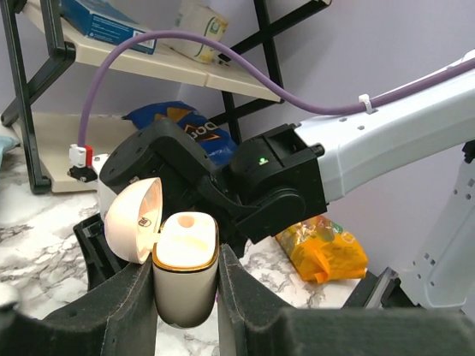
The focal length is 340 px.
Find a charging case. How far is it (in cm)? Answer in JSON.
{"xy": [182, 244], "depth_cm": 11.9}
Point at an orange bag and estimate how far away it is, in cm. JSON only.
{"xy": [325, 254], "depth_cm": 60.0}
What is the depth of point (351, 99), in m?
0.724
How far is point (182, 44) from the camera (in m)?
0.673
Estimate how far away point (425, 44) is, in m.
0.626
